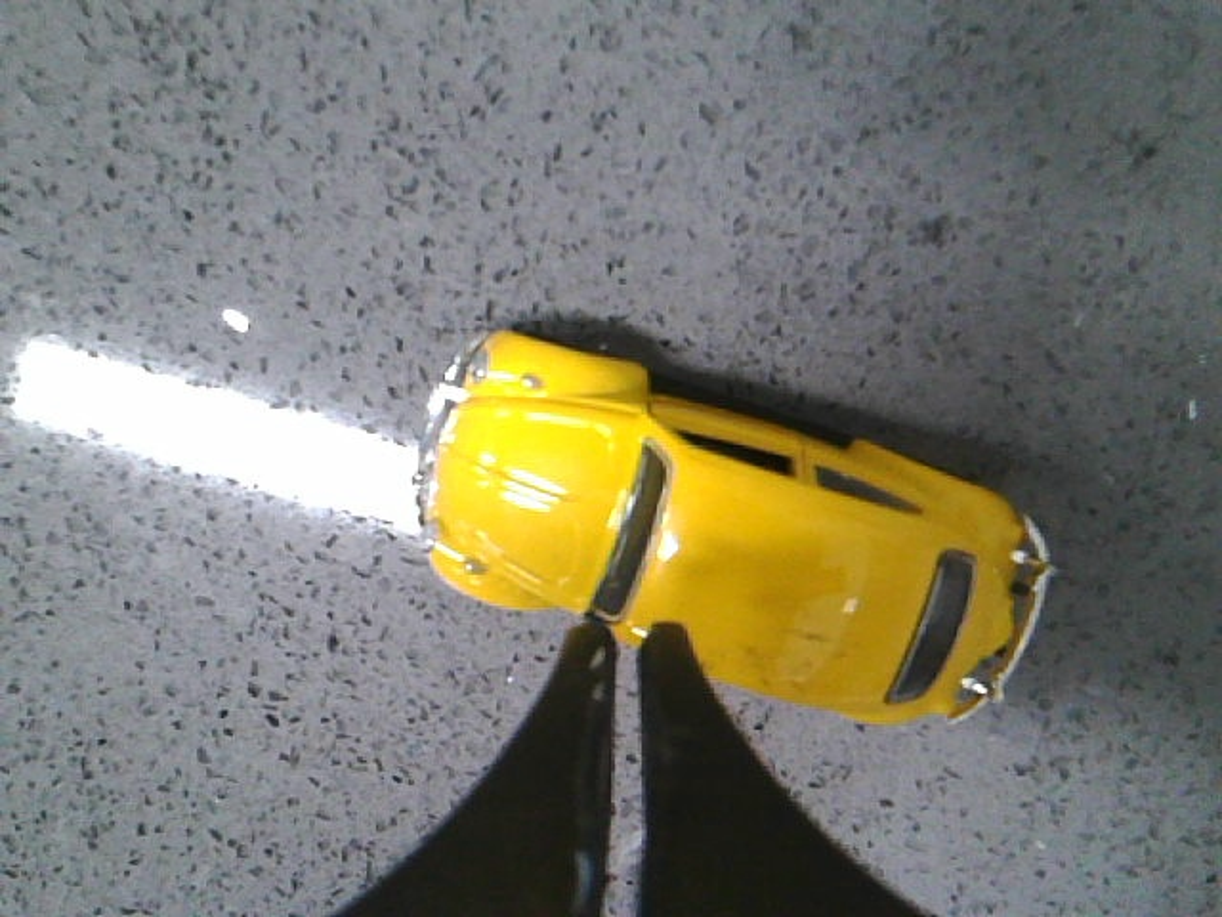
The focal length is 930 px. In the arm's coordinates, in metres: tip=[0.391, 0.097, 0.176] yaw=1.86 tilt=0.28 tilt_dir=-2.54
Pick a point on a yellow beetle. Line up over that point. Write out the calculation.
Yellow beetle: pixel (842, 577)
Going straight down, the gripper lands at: (639, 616)
Offset right in the image ≈ 0.032 m
Offset up in the image ≈ 0.007 m
Image right, in the arm's axes = (cos(yaw), sin(yaw)) = (cos(1.86), sin(1.86)) = (-0.285, 0.958)
Image up, in the arm's axes = (-sin(yaw), cos(yaw)) = (-0.958, -0.285)
Move = offset right * image right + offset up * image up = 0.032 * (-0.285, 0.958) + 0.007 * (-0.958, -0.285) = (-0.016, 0.029) m
Target = tip + move = (0.391, 0.097) + (-0.016, 0.029) = (0.375, 0.126) m
Distance to move = sqrt((-0.016)^2 + 0.029^2) = 0.033 m
Lined up already (within 0.02 m)? 0.033 >= 0.02, so no
